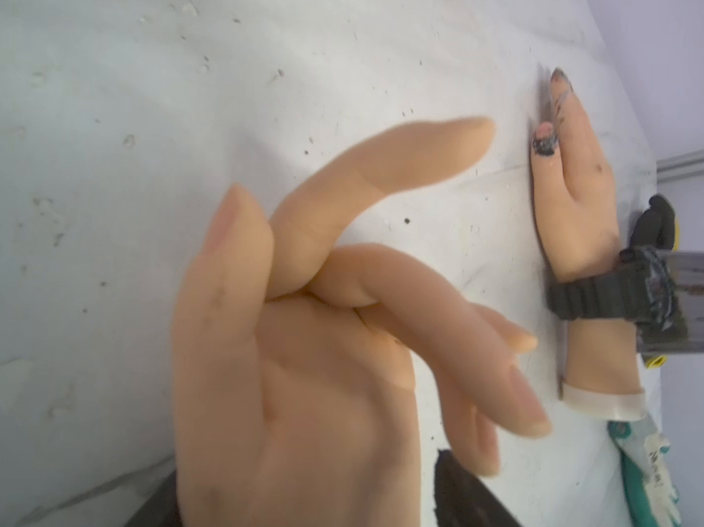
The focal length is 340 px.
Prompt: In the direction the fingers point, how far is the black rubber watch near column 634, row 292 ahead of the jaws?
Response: 12.8 centimeters

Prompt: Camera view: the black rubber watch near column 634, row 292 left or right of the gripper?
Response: Right

